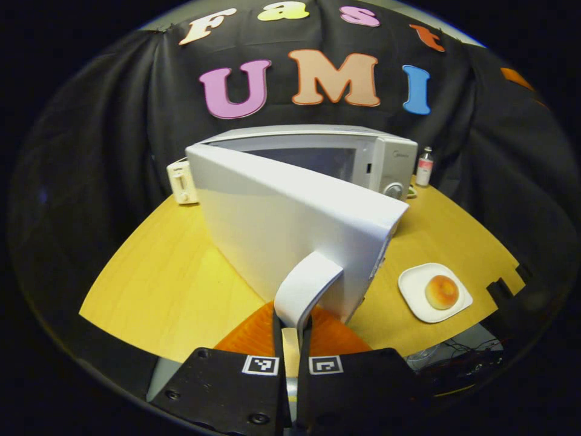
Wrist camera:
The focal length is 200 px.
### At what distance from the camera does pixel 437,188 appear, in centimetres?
79.1

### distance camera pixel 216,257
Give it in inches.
15.1

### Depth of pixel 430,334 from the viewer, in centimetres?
18.3

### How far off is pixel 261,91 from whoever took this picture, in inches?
23.0

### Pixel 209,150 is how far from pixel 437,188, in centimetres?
104.6

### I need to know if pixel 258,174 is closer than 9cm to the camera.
no

